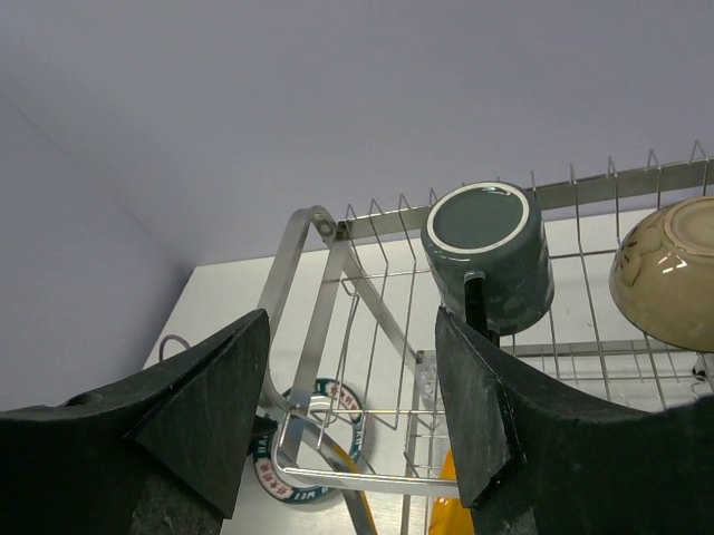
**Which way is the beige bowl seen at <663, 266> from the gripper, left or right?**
That's right.

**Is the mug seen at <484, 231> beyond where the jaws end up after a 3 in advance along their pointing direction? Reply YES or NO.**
YES

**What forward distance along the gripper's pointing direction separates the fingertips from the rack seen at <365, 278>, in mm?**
Still 226 mm.

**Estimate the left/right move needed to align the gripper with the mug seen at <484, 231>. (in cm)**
8.4 cm right, roughly.

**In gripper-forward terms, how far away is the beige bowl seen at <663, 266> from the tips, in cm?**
9.3 cm or so.

